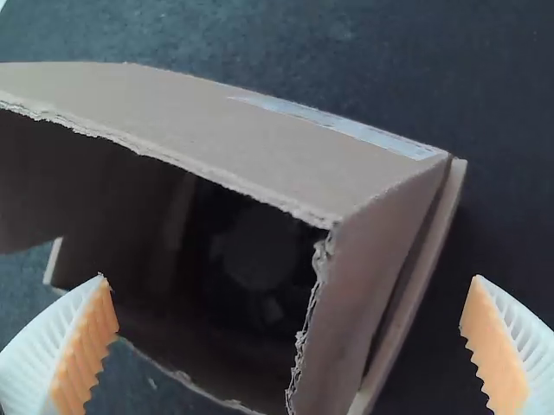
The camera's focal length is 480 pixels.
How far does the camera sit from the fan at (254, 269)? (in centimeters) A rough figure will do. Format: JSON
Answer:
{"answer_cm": 26}
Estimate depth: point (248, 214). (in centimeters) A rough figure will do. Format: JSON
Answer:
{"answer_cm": 27}
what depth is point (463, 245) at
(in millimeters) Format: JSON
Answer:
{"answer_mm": 246}
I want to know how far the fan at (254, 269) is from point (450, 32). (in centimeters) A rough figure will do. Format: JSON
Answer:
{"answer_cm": 19}
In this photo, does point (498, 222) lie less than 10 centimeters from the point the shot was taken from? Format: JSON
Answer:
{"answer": false}
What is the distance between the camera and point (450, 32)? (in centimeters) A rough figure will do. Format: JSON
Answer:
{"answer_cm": 27}
